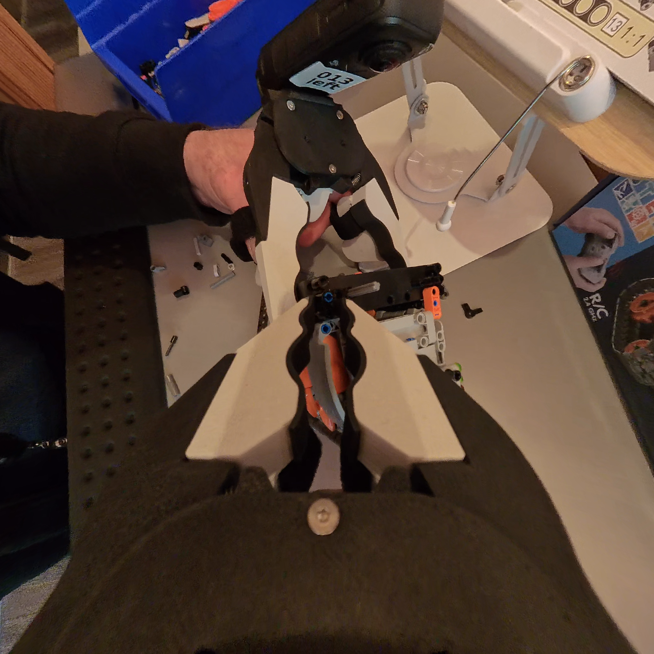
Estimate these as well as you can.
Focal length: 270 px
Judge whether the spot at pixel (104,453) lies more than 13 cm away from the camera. Yes.
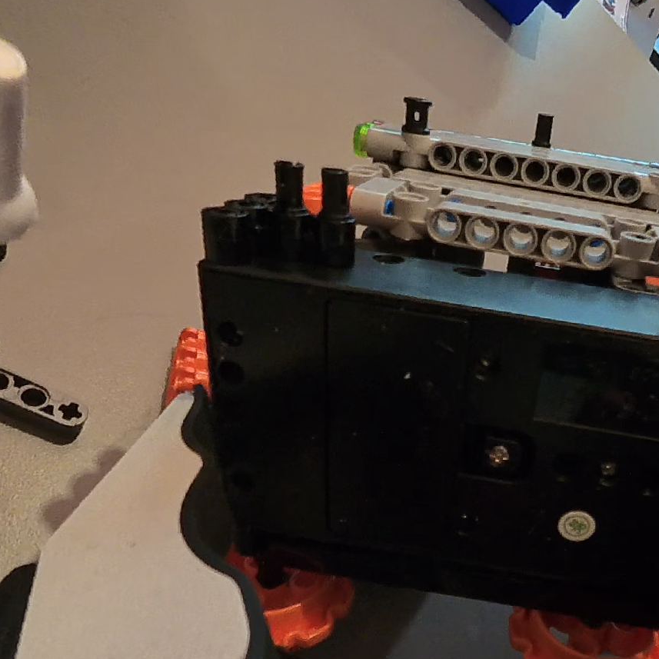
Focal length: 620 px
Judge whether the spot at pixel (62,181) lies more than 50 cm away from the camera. No.
